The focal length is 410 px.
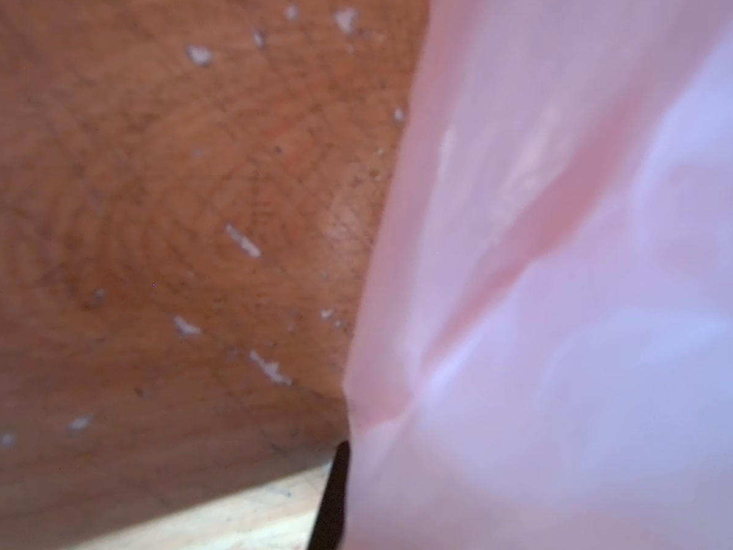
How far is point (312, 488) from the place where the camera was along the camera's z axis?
10.7cm

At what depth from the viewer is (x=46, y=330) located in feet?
0.198

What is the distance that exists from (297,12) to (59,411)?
0.069 m

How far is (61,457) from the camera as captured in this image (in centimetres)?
7.2

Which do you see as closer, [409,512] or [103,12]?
[103,12]

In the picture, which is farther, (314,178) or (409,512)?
(409,512)

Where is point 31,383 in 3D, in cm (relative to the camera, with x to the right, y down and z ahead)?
(-5.1, 1.5, 6.3)

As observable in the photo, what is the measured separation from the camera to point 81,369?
0.216ft

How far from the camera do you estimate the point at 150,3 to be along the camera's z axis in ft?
0.149

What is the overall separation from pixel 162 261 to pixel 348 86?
38 mm

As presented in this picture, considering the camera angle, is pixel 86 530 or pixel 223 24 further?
pixel 86 530

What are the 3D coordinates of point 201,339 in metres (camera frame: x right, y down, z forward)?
(-0.029, 0.010, 0.072)

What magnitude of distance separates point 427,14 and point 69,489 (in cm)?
9.7

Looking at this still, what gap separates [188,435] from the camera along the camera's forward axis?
82mm

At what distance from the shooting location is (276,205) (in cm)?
6.5

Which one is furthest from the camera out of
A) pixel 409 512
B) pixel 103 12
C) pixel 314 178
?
pixel 409 512

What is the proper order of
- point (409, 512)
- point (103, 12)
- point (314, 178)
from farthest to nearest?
1. point (409, 512)
2. point (314, 178)
3. point (103, 12)

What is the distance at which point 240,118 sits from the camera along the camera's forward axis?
0.056m

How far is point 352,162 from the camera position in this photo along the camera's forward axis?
0.219 feet

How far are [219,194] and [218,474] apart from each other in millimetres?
59

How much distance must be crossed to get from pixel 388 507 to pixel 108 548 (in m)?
0.058

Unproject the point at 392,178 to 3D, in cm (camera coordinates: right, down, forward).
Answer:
(0.4, -1.6, 7.1)
